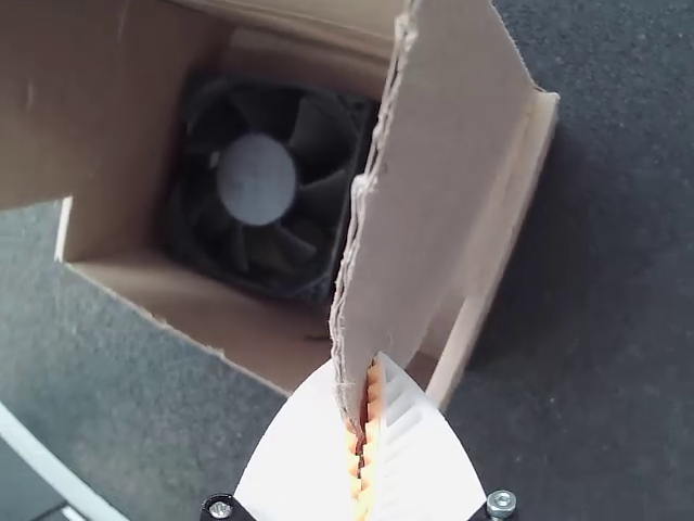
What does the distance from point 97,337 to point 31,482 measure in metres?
0.178

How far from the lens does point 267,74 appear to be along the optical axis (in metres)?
0.285

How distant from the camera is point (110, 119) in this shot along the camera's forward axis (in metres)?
0.235

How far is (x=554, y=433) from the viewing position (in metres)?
0.263

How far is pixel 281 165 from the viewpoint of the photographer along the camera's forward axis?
0.254 m

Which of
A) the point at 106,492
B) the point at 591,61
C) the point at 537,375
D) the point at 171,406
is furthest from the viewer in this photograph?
the point at 106,492

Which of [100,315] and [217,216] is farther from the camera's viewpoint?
[100,315]

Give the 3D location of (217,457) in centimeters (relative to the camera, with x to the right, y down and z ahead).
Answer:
(-8.1, 10.8, 32.9)

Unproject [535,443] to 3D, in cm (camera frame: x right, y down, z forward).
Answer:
(8.7, 8.2, 26.7)

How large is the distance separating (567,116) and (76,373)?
339mm

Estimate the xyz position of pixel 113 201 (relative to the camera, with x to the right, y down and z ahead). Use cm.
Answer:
(-11.4, -3.4, 26.0)

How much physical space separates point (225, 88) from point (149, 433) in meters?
0.216

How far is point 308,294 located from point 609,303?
139 millimetres

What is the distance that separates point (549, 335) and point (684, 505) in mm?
126

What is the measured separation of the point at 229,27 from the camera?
28.2 cm

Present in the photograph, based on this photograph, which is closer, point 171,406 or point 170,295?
point 170,295

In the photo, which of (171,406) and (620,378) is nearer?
(620,378)

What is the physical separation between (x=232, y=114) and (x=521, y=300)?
0.160 meters

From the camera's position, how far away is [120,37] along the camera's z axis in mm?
217

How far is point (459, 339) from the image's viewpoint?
0.183 meters

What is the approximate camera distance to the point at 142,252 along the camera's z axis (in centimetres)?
29.1

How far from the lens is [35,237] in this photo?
1.185ft

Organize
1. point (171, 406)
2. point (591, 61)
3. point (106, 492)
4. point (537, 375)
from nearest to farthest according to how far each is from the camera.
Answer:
point (591, 61), point (537, 375), point (171, 406), point (106, 492)
